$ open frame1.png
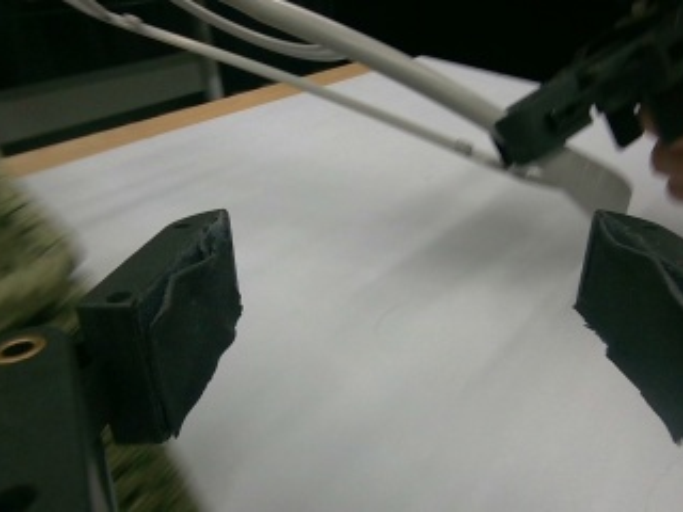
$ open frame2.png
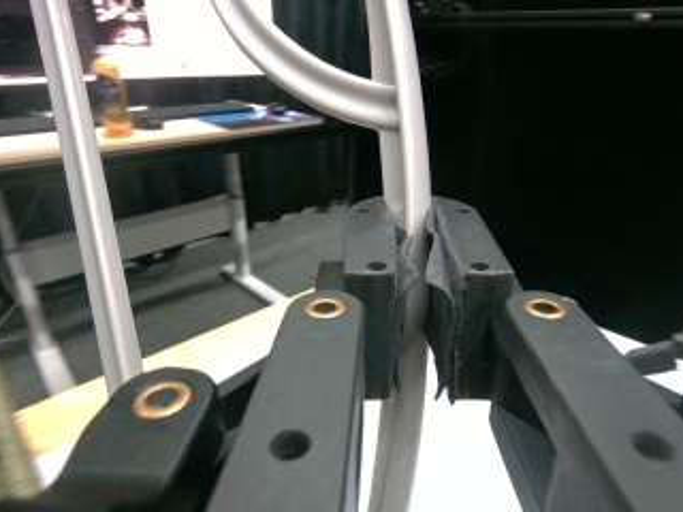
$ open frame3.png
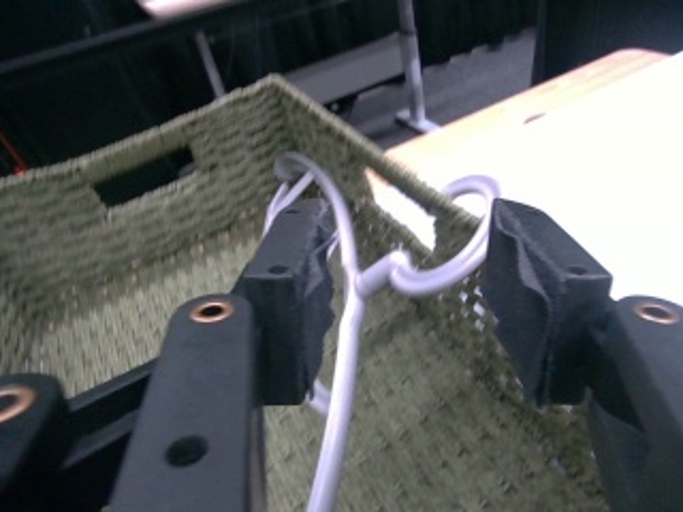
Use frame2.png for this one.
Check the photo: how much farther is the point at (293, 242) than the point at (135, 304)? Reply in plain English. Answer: Measured from the camera, the point at (293, 242) sits behind the point at (135, 304) by 20.0 in.
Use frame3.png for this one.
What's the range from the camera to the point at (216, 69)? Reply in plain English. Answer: In camera coordinates, the point at (216, 69) has a depth of 61.8 in.
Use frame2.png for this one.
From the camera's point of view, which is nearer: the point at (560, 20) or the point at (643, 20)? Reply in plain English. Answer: Looking at the point at (560, 20) and the point at (643, 20), what sits nearer the lens is the point at (643, 20).
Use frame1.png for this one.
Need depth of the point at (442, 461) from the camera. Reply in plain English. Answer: Looking through the camera, the point at (442, 461) is about 6.9 in away.
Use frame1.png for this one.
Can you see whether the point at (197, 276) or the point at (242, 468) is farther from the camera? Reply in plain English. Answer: Ranking the point at (197, 276) and the point at (242, 468) by depth, the farther comes out as the point at (242, 468).
